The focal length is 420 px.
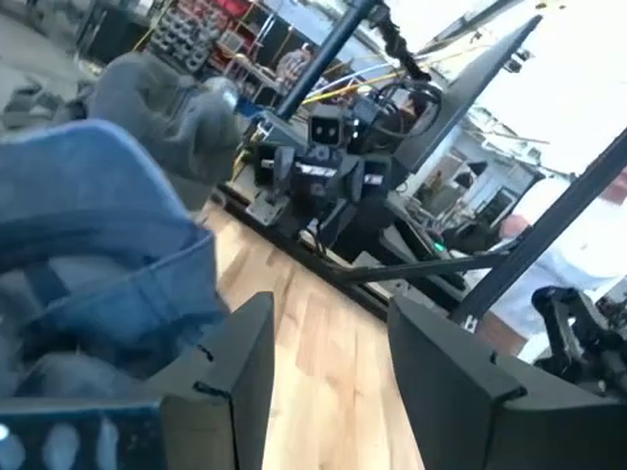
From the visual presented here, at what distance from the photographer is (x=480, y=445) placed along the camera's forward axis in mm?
66

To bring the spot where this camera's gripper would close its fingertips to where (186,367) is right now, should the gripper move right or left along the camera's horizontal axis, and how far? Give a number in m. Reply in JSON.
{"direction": "left", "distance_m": 0.026}

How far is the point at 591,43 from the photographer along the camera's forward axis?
341.7 cm

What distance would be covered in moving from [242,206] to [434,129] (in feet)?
1.806

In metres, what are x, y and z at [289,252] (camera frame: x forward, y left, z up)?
(0.780, 0.045, -0.033)

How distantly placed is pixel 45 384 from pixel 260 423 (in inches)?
6.99

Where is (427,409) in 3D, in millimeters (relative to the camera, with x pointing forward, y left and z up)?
(83, -22, -34)

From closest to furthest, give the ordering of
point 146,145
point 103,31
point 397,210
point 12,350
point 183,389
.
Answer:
1. point 183,389
2. point 12,350
3. point 146,145
4. point 397,210
5. point 103,31

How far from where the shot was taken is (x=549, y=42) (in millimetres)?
3564

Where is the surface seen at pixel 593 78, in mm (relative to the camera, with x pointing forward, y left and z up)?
(3540, -2302, 1283)

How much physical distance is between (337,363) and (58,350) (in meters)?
0.382

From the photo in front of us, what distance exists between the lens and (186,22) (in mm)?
4154

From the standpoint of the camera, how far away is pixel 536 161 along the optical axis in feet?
12.666

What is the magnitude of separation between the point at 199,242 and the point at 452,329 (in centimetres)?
21.0

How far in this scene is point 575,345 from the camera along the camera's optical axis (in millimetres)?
771

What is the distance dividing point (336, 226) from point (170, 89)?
674 mm

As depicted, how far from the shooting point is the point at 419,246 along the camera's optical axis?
1151mm

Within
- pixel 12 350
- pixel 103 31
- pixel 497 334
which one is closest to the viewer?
pixel 12 350

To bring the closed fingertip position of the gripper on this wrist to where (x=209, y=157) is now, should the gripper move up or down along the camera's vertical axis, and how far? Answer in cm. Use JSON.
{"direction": "up", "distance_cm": 10.7}

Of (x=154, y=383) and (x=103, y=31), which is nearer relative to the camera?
(x=154, y=383)

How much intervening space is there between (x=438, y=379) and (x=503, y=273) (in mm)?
761

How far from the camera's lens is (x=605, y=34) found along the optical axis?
3.278m

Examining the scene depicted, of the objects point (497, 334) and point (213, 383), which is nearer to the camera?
point (213, 383)

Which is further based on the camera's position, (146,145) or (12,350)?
(146,145)

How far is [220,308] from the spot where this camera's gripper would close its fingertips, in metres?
0.178

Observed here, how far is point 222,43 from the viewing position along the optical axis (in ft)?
13.869

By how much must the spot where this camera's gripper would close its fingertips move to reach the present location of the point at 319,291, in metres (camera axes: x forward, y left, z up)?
(0.619, -0.003, -0.078)
